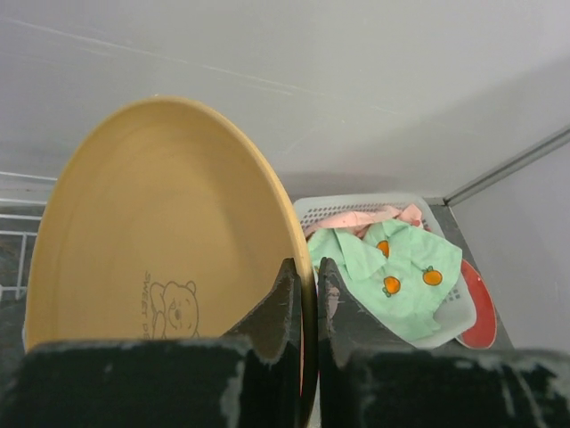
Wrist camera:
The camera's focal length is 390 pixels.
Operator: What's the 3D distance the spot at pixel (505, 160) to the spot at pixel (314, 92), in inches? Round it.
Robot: The segment joining the spot at pixel (505, 160) and the spot at pixel (314, 92) has a length of 26 in.
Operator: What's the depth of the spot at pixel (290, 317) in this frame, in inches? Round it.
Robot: Seen from the camera, the spot at pixel (290, 317) lies at a depth of 3 in.
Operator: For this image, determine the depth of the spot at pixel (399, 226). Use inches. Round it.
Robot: Along the camera's viewing axis, the spot at pixel (399, 226) is 28 in out.
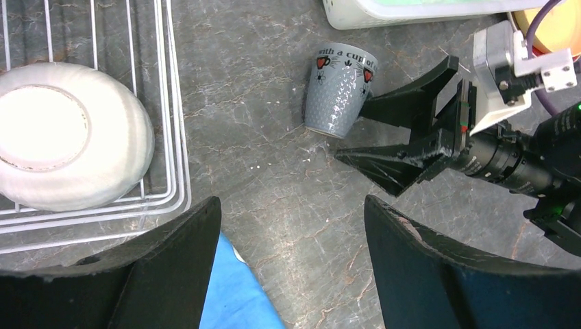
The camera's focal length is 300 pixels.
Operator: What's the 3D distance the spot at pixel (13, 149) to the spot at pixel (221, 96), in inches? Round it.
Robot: The segment joining the spot at pixel (13, 149) and the spot at pixel (221, 96) has a length of 7 in.
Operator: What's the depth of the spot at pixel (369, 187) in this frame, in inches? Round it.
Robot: Seen from the camera, the spot at pixel (369, 187) lies at a depth of 15 in.
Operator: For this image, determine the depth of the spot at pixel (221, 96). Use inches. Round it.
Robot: Along the camera's viewing axis, the spot at pixel (221, 96) is 12 in out.
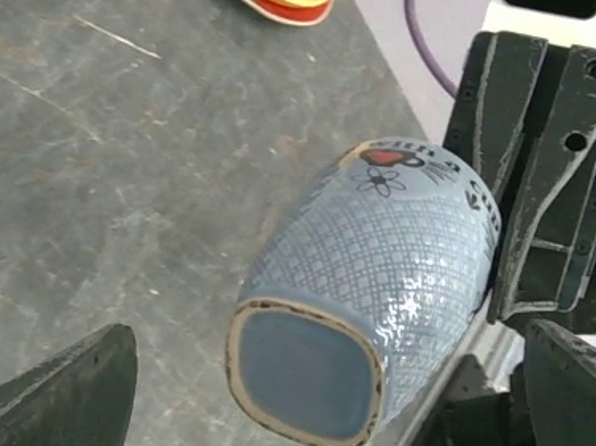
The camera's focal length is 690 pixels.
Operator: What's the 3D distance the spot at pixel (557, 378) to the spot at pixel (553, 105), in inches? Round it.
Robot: The segment joining the spot at pixel (557, 378) and the spot at pixel (553, 105) has a length of 6 in.
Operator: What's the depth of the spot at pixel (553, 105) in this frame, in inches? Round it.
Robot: Seen from the camera, the spot at pixel (553, 105) lies at a depth of 10 in.
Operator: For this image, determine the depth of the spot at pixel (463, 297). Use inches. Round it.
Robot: Along the camera's viewing axis, the spot at pixel (463, 297) is 7 in out.
